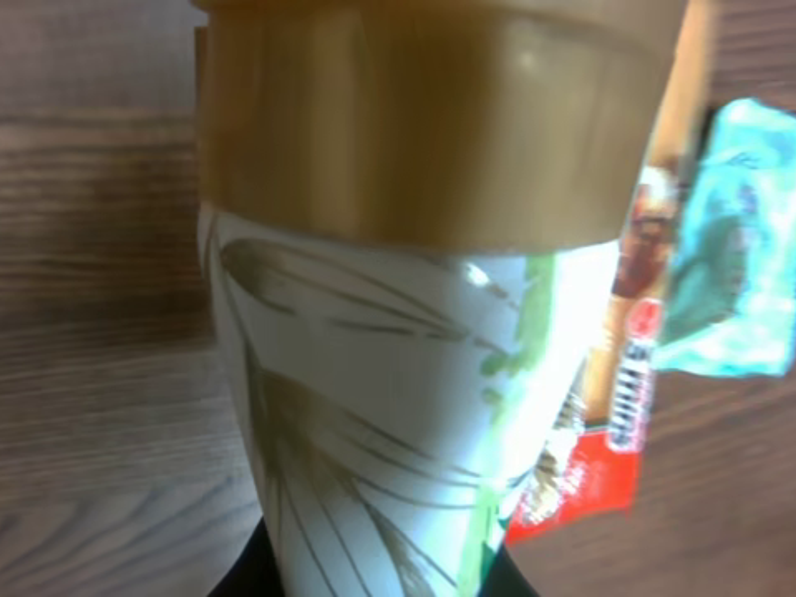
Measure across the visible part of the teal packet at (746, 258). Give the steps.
True size ≈ 12.7 cm
Endpoints: (712, 376), (789, 113)
Size in pixels = √((789 − 712)² + (376 − 113)²) = 274 px
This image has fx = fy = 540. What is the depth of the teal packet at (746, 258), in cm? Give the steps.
Distance from the camera = focal length × true size / size in pixels = 540 × 12.7 / 274 = 25.0 cm
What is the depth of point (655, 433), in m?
0.304
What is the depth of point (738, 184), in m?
0.239
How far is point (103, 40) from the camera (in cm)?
19.4
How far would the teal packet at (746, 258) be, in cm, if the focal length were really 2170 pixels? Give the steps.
Distance from the camera = focal length × true size / size in pixels = 2170 × 12.7 / 274 = 100.6 cm
